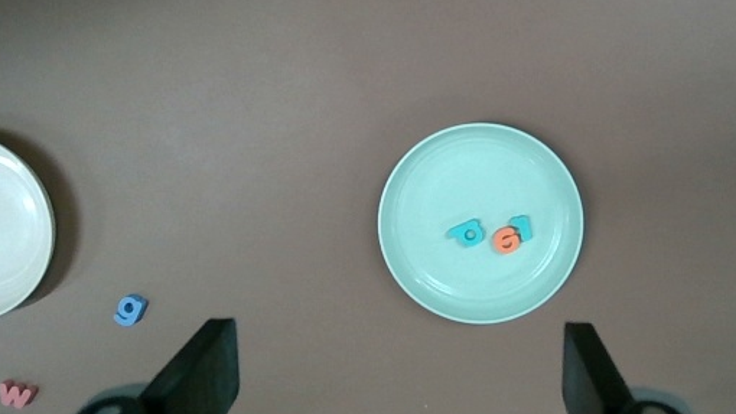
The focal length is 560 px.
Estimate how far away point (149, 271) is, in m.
0.59
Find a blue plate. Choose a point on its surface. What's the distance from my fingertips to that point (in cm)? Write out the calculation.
Where the fingertips would meet: at (405, 335), depth ≈ 16.4 cm
Blue plate: at (482, 209), depth ≈ 56.2 cm
Ahead = object depth − fingertip depth = 56.2 − 16.4 = 39.8 cm
Right of the fingertips ≈ 5.2 cm
Down from the fingertips ≈ 1.8 cm
Total distance = √(ahead² + right² + down²) = √(39.8² + 5.2² + 1.8²) = 40.2 cm
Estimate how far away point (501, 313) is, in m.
0.56
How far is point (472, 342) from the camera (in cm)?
57.9
